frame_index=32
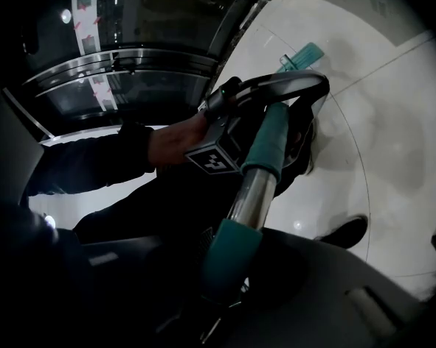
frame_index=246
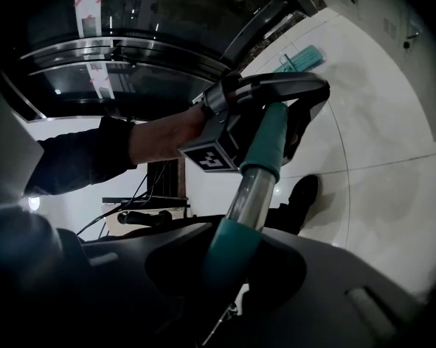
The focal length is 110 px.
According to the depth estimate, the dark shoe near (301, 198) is 386mm from the camera.
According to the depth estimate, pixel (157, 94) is 1144mm from the camera.
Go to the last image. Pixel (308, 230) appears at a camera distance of 386mm.
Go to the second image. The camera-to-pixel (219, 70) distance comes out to 874mm.
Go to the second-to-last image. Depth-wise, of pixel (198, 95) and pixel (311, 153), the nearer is pixel (311, 153).
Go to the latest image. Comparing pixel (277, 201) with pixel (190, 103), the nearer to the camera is pixel (277, 201).
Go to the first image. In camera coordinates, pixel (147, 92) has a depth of 1142mm.
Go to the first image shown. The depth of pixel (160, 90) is 1172mm.
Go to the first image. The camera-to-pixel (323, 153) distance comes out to 353mm.
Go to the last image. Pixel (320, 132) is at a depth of 347mm.
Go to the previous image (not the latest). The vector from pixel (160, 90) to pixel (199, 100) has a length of 579mm.
